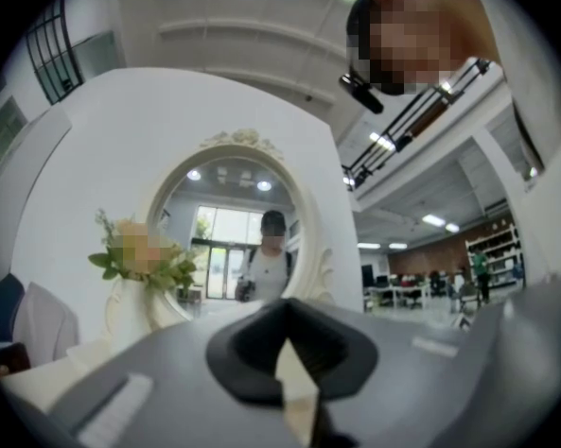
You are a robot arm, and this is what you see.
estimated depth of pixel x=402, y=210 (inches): 117.1
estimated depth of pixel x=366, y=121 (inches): 140.2
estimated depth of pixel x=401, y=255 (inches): 197.2
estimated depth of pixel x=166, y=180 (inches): 14.1
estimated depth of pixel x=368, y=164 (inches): 118.5
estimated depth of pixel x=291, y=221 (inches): 18.3
